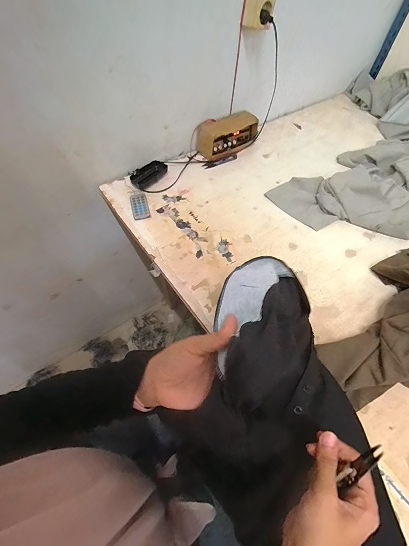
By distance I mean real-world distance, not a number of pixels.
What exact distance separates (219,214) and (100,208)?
39.3 cm

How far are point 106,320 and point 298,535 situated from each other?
107.8cm

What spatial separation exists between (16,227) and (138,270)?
1.519 ft

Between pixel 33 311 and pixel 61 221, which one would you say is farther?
pixel 33 311

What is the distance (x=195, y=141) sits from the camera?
721 mm

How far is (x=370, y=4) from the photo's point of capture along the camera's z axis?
2.524ft

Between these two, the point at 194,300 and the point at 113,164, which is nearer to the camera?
the point at 194,300

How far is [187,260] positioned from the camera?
0.53m

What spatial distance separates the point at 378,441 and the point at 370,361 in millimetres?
112

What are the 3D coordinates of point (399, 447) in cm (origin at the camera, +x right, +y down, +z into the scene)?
(28.6, 25.6, 35.6)

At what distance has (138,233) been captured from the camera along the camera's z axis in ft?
1.88

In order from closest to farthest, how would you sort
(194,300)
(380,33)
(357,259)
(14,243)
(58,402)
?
(58,402) < (194,300) < (357,259) < (14,243) < (380,33)

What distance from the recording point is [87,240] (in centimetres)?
80.6

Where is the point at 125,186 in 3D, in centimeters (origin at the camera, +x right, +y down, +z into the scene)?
(-21.0, -23.1, 64.7)

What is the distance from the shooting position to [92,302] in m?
1.03

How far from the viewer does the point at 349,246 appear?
0.56m

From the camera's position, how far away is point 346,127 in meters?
0.84

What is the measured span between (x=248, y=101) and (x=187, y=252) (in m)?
0.54

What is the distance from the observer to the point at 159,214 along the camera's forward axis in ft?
1.98

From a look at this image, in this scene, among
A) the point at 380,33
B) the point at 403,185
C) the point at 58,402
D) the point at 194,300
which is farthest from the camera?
the point at 380,33

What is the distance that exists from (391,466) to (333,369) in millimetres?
143

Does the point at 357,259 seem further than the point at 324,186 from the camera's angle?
No

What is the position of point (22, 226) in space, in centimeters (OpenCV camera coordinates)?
(-50.1, -13.0, 66.8)
